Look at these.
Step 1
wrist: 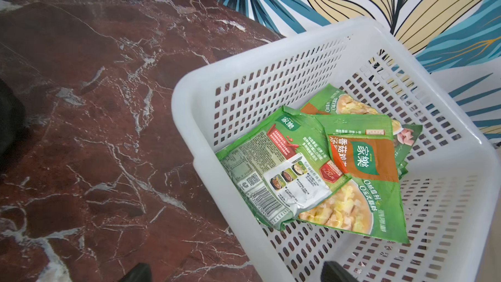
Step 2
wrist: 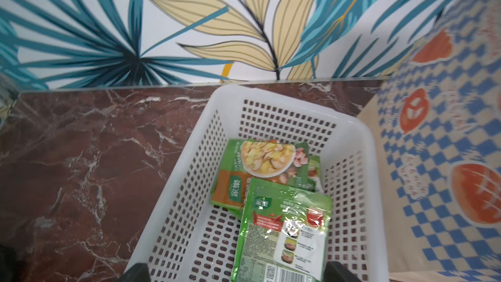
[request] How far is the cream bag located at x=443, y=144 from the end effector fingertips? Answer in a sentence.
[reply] The fingertips are 0.256 m from the cream bag located at x=443, y=144.
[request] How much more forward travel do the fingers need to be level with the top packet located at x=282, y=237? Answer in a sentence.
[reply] That'd be 0.143 m.
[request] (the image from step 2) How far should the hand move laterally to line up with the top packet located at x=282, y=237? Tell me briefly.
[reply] 0.071 m to the right or so.
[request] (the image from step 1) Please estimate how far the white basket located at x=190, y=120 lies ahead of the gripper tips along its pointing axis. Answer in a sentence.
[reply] That'd be 0.071 m.
